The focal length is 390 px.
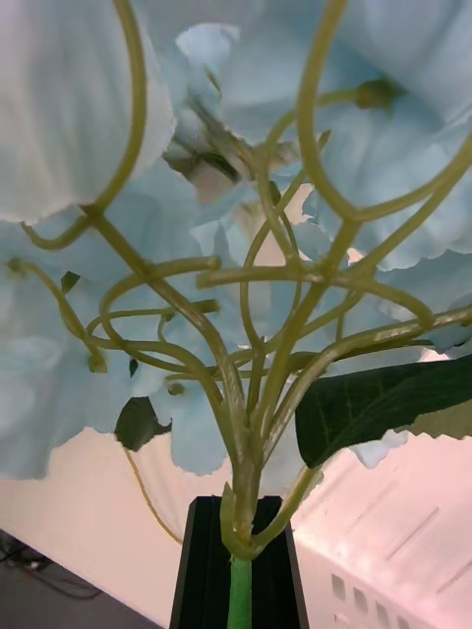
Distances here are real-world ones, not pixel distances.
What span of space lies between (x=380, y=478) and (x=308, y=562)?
0.107m

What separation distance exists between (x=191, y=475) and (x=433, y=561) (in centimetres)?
24.2

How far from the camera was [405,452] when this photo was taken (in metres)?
0.339

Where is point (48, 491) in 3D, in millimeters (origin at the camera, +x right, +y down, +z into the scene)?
(-194, 188, 409)

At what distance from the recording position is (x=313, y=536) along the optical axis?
14.38 inches

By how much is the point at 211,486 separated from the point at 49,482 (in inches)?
6.88

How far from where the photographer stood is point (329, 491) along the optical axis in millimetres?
352

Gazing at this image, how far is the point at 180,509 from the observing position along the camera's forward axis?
39.2cm

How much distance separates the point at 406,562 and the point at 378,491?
3.26 inches

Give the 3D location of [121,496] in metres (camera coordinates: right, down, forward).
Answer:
(-0.113, 0.188, 0.398)

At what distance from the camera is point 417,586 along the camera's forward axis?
0.366m

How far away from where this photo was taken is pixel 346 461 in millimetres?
343

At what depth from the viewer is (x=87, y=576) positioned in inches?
16.91

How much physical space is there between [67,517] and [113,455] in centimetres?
10.0

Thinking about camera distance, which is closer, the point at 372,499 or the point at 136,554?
the point at 372,499

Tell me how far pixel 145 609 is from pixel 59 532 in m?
0.131

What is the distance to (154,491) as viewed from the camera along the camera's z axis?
39.1cm

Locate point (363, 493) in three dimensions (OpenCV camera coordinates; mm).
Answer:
(121, 162, 349)

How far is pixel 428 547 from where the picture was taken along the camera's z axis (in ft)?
1.174

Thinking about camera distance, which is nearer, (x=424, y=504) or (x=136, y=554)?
(x=424, y=504)
